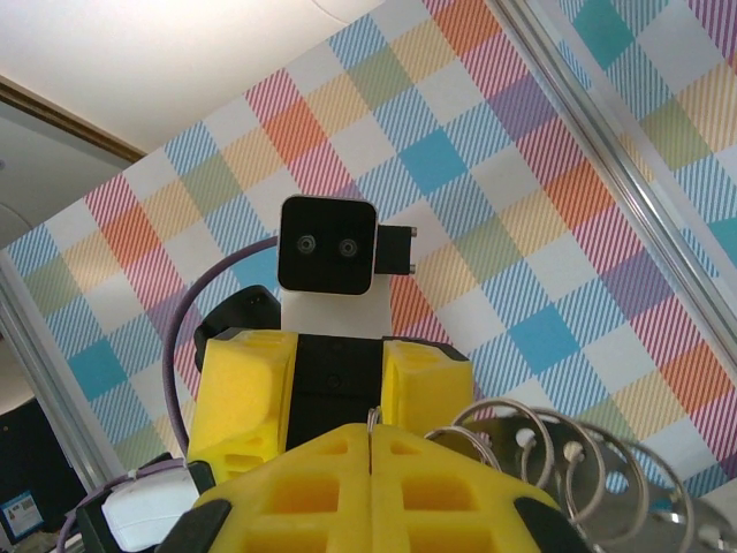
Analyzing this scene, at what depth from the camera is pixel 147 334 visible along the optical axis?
31.43 inches

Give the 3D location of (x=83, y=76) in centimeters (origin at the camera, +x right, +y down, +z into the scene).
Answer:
(-117.7, -84.8, 188.6)

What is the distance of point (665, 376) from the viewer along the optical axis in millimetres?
726

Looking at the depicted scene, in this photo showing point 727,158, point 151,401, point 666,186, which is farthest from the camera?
point 151,401

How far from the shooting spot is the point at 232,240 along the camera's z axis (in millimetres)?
793

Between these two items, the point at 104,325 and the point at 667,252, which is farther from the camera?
the point at 104,325

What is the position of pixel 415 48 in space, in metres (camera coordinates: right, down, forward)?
(0.090, -0.395, 0.777)

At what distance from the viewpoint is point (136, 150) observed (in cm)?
248.1

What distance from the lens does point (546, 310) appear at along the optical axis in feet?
2.440

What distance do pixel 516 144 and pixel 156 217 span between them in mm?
640

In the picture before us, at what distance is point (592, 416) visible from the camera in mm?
732

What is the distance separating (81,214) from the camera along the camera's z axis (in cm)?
81.7

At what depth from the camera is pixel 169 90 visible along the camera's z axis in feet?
7.061

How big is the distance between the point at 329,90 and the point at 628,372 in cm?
68.9

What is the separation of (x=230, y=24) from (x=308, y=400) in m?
2.174

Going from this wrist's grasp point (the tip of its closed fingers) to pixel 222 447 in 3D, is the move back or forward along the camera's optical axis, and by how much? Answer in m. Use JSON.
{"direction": "forward", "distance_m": 0.031}

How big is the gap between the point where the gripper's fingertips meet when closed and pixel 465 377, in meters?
0.051

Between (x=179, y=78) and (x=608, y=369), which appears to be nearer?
(x=608, y=369)

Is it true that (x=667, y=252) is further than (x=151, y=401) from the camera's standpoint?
No

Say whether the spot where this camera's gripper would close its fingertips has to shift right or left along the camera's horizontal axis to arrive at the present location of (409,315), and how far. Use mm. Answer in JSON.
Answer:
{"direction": "right", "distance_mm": 76}

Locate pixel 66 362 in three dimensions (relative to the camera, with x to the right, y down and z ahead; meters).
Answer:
(-0.535, 0.152, 0.809)

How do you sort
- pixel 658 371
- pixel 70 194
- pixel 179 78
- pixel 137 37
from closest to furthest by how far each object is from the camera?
pixel 658 371 < pixel 137 37 < pixel 179 78 < pixel 70 194

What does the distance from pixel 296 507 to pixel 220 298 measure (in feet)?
2.481

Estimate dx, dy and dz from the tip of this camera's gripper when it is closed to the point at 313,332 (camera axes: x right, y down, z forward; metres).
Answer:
(-0.025, -0.010, 0.120)

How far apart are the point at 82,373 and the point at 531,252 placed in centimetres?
81.4

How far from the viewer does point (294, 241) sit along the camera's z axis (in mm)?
197

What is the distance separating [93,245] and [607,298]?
896 millimetres
